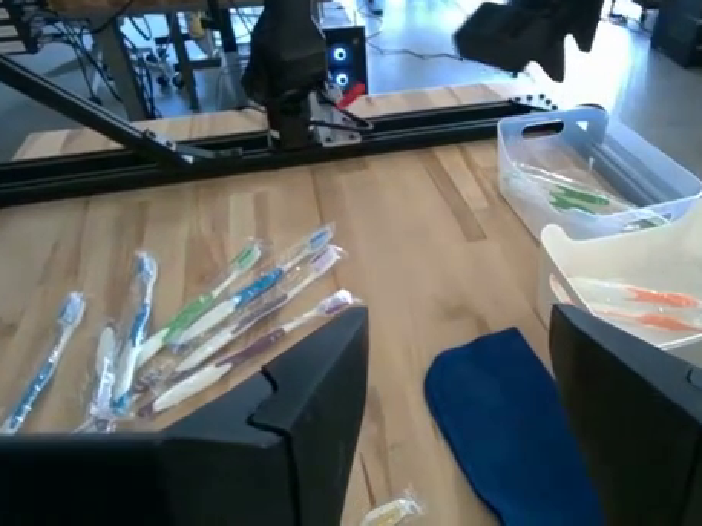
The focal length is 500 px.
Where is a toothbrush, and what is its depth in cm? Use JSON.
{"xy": [158, 408], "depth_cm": 36.7}
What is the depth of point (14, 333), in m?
0.42
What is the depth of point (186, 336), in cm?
41.8
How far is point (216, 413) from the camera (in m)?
0.06
